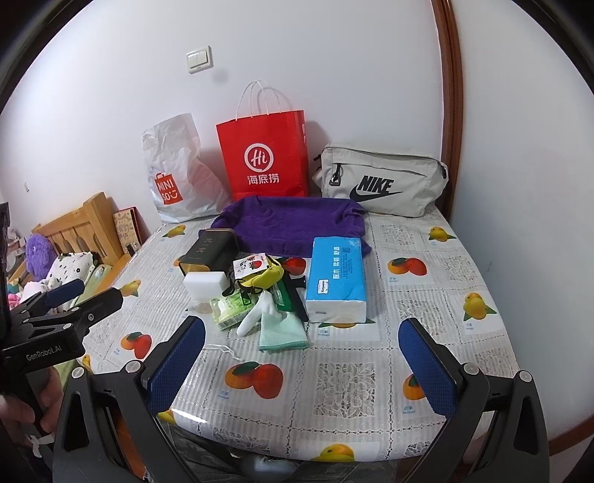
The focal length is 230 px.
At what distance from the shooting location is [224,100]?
58.8 centimetres

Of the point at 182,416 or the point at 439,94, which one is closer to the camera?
the point at 182,416

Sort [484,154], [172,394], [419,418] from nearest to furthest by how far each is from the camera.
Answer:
[172,394]
[419,418]
[484,154]

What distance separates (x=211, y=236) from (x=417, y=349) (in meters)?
0.455

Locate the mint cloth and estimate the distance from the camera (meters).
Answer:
(284, 332), 0.318 meters

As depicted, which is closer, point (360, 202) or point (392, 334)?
point (392, 334)

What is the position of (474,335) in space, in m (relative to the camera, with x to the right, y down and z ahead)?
(0.279, 0.134, 0.274)

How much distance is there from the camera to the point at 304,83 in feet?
1.822

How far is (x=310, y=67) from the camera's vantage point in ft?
1.705

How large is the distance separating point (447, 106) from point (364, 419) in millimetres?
835

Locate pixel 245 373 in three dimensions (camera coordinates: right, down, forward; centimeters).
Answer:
(-7.9, 17.0, 28.4)

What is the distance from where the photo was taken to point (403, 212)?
569 mm

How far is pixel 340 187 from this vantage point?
0.595 metres

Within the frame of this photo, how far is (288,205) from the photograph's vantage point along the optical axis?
2.102 ft

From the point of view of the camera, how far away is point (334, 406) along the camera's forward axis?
0.237 metres

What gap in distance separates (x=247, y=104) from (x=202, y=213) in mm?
374

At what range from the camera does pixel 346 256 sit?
0.376 meters

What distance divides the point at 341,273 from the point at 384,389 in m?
0.183
